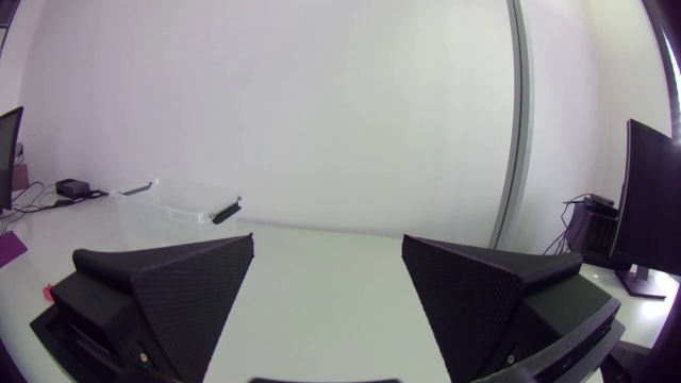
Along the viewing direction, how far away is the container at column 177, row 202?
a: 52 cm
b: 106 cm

a

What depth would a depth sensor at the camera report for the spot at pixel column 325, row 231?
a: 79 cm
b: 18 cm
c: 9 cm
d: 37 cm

a

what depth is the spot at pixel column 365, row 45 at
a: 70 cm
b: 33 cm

a

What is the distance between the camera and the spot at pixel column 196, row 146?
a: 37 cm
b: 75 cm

b

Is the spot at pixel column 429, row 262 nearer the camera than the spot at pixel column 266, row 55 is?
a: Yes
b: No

a

